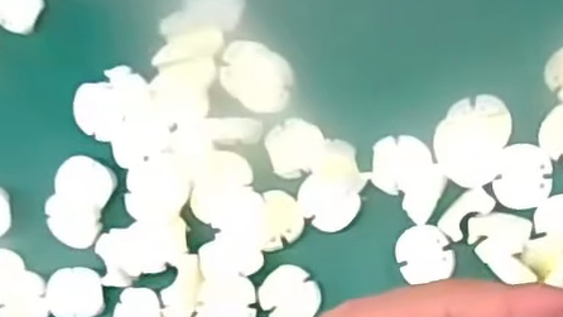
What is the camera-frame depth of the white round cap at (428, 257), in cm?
35.1
